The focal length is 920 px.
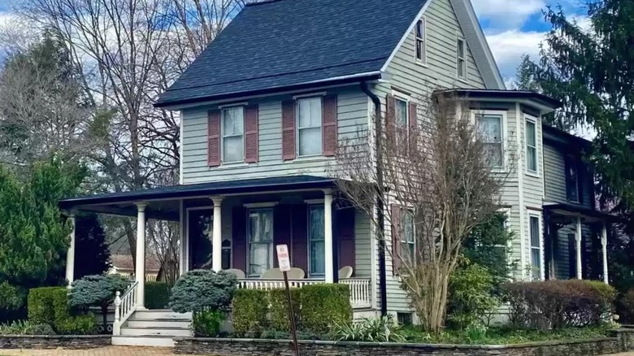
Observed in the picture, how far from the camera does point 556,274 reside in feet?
92.1

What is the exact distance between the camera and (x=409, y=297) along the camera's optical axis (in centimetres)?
2033

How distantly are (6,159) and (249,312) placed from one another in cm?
1713

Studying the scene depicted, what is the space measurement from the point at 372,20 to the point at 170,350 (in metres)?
10.4

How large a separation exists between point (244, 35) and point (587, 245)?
13139mm

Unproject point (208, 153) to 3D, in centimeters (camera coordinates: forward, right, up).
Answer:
(2470, -291, 66)

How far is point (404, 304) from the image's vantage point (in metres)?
22.5

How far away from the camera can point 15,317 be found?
78.7 feet

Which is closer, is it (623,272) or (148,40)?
(623,272)

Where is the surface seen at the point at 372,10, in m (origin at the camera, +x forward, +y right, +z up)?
(25.47, 1.54, 4.63)

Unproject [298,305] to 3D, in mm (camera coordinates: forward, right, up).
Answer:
(19844, -393, -2737)

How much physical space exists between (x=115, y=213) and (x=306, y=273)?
5.81 meters

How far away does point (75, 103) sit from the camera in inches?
1412

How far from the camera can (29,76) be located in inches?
1379

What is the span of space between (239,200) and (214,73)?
13.0ft

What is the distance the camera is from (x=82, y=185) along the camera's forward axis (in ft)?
114

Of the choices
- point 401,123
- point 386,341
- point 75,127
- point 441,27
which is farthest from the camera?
point 75,127

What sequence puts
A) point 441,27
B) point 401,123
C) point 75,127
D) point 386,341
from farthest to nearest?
point 75,127
point 441,27
point 401,123
point 386,341

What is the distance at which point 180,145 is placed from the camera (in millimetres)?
25281

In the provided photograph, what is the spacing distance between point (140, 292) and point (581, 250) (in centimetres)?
1454

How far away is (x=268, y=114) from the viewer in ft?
78.3

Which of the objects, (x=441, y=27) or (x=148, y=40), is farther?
(x=148, y=40)

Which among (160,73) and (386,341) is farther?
(160,73)
